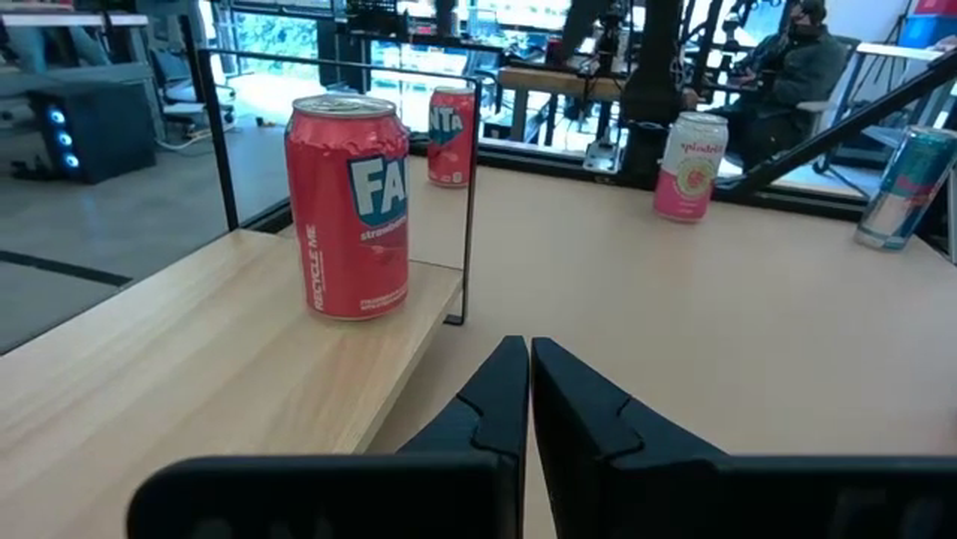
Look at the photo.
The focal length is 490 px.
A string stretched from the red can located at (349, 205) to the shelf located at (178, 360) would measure 4.7 inches.
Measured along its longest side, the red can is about 5.0 inches.
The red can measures 2.5 inches across.
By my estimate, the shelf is 9.9 inches from the camera.
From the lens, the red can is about 10.1 inches away.
